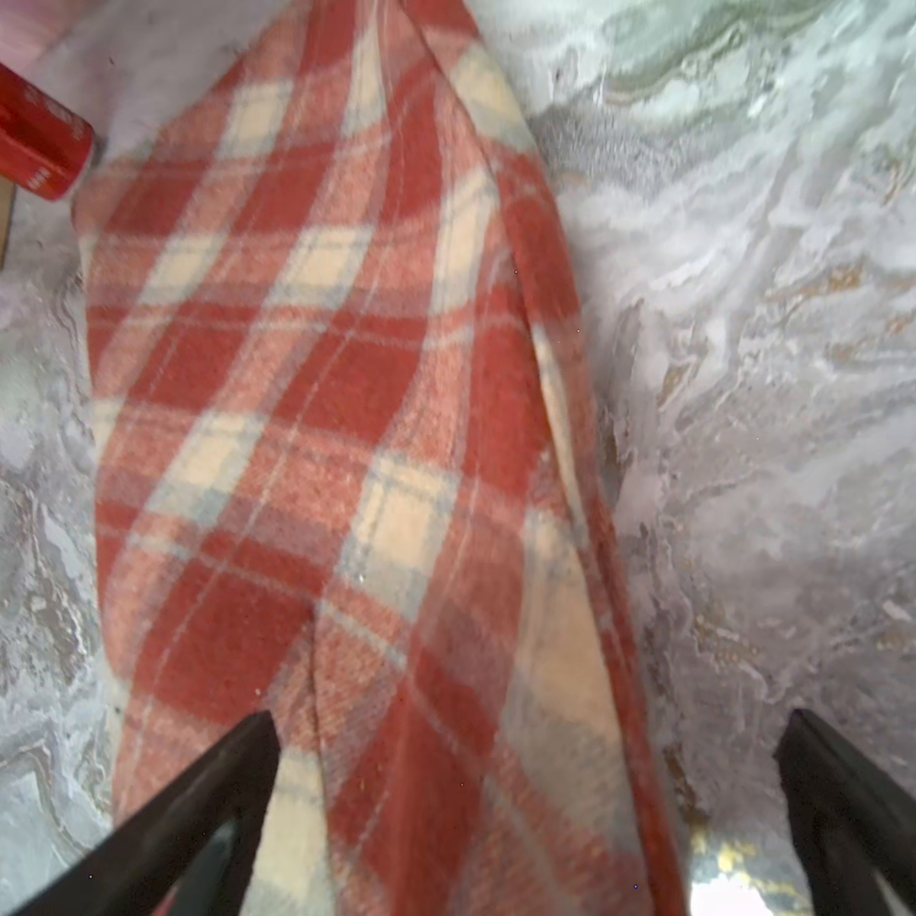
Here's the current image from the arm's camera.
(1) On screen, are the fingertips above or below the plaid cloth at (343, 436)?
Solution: below
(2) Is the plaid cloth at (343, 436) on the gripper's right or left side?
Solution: left
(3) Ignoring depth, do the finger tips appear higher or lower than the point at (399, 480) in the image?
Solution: lower
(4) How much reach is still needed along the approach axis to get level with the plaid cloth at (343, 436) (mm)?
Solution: 108
